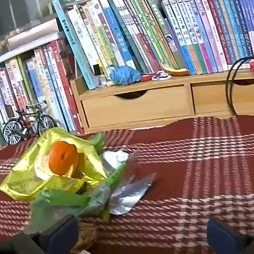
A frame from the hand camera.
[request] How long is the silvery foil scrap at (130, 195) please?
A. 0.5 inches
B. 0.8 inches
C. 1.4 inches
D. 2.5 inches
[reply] D
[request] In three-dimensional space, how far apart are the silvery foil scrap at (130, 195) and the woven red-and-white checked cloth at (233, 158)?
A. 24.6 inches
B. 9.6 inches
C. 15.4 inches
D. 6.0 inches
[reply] D
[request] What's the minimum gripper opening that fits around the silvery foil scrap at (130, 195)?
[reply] 1.0 inches.
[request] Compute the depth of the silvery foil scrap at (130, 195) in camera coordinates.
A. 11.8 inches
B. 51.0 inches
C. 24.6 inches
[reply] A
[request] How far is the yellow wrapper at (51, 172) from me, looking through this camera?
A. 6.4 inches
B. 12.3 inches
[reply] B
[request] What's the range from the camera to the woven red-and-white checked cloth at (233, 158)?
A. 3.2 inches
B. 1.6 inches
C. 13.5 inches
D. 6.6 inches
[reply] C
